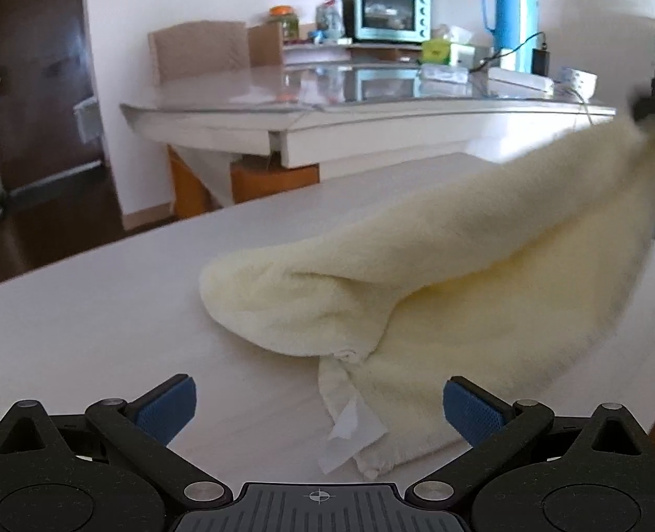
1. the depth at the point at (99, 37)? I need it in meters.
~1.265 meters.
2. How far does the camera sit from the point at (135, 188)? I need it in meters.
~1.707 meters.
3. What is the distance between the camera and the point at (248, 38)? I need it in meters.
~1.542 meters.
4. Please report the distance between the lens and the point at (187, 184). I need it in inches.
~38.4 inches.
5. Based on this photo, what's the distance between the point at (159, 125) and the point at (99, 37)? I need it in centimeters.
~137.9 centimeters.
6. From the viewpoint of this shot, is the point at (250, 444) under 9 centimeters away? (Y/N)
N.
